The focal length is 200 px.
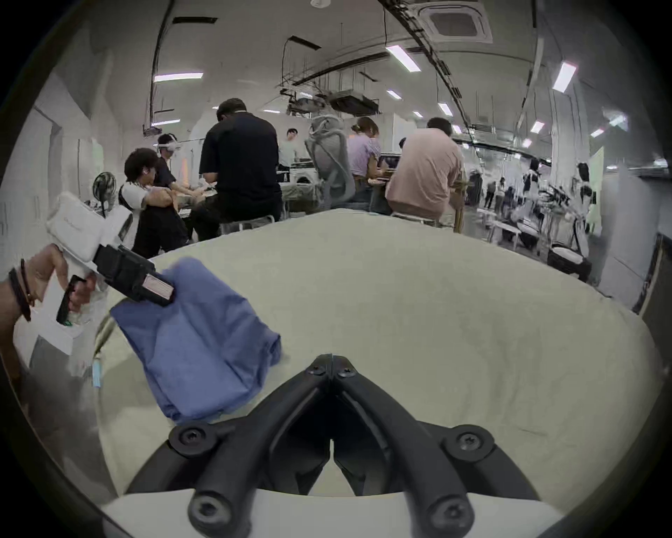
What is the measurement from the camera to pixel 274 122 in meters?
5.391

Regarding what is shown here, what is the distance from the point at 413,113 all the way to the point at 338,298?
7965 millimetres

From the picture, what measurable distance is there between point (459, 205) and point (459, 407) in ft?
5.293

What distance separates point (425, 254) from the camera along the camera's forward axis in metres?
0.548

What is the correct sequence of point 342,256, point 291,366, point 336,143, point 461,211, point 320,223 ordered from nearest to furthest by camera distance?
point 291,366 < point 342,256 < point 320,223 < point 336,143 < point 461,211

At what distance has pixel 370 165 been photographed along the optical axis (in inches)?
58.35

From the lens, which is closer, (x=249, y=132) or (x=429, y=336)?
(x=429, y=336)

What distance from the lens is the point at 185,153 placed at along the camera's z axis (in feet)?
14.228

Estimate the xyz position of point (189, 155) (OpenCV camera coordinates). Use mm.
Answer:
(-4579, -3568, 4461)

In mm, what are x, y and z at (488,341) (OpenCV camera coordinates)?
(237, 112, 237)

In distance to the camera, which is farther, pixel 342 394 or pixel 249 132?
pixel 249 132

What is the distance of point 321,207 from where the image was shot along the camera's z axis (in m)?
1.596

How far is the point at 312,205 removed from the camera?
2089 millimetres

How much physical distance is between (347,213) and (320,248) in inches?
21.09

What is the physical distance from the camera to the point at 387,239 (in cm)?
65.3

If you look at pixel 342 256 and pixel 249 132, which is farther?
pixel 249 132

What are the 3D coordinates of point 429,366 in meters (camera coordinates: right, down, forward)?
(0.116, 0.121, 0.212)

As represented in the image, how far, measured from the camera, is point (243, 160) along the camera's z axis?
0.883 metres

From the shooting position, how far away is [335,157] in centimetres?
132.1

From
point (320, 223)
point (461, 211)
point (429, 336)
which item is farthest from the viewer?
point (461, 211)

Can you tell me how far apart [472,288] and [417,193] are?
0.886m

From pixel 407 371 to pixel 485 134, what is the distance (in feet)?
27.110

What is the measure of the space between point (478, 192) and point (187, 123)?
9837 millimetres
